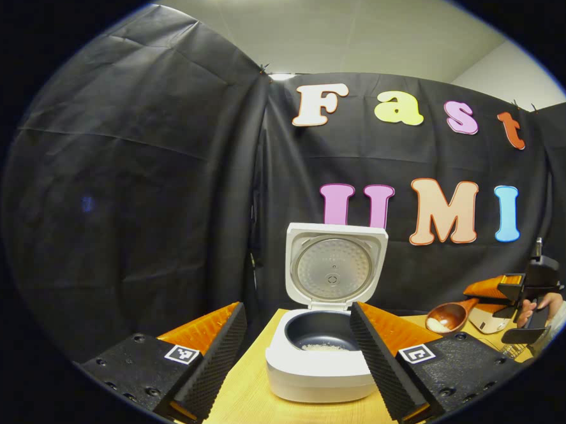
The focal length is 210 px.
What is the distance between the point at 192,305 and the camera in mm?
545

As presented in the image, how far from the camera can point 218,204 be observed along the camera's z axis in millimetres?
717

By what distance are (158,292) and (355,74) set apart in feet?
4.545

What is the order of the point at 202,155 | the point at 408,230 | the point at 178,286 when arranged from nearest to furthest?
the point at 178,286, the point at 202,155, the point at 408,230

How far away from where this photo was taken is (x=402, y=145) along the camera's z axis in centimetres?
71.6

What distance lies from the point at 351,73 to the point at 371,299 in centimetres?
131.6

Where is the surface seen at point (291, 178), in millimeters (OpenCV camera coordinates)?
(36, -171, 895)

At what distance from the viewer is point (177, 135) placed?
490mm

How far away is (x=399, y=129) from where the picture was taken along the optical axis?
2.381 feet

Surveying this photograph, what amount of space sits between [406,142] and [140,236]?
1.013 metres

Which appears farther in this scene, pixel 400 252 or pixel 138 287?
pixel 400 252

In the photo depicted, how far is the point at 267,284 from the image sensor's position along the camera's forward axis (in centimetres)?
85.9

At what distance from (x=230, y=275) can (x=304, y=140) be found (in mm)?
746

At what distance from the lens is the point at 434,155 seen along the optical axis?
65.5cm

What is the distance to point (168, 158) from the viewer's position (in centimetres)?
47.3

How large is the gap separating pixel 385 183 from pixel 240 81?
2.729ft

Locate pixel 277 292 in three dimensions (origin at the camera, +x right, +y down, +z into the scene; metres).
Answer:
(-0.027, 0.404, 0.839)

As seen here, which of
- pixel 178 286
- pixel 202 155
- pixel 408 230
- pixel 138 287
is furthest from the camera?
pixel 408 230

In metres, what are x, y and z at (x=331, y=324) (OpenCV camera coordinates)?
(0.123, 0.339, 0.451)

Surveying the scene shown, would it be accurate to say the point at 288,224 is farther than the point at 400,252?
Yes

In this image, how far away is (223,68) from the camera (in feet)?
2.036

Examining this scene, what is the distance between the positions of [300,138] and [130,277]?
91.9cm
